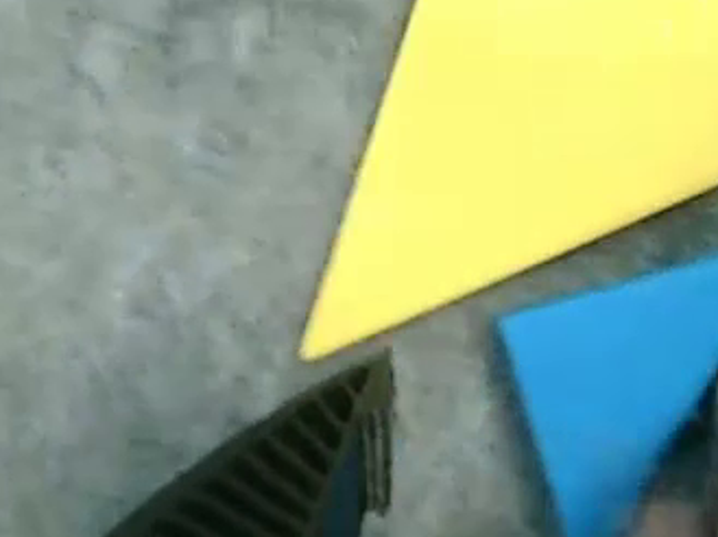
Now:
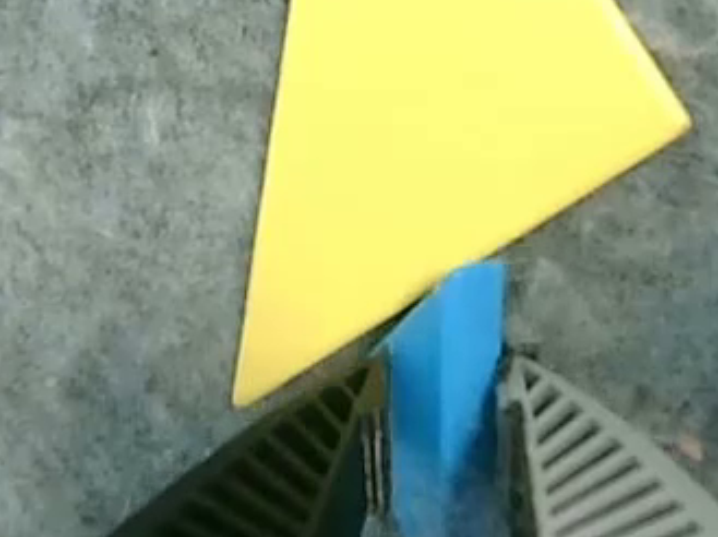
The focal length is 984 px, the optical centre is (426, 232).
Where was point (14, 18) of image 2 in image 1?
out of view
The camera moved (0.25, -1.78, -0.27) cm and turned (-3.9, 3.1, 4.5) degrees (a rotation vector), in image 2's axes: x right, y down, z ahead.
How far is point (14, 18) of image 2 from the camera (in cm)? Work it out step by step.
Match in image 1: out of view, so can't triangulate
Depth by eye ≈ 13.3 cm
